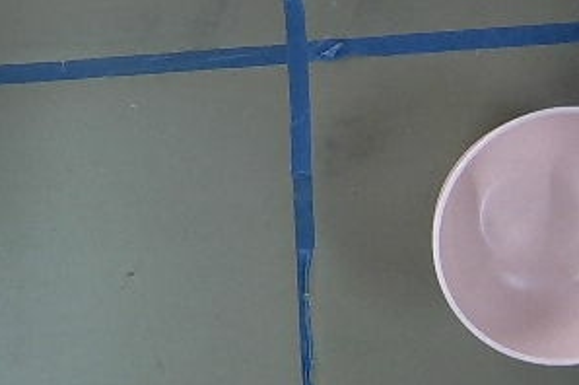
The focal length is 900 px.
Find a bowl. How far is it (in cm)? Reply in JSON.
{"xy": [568, 212], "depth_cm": 44.7}
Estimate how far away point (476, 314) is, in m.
0.423
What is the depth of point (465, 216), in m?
0.448
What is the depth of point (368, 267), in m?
0.463
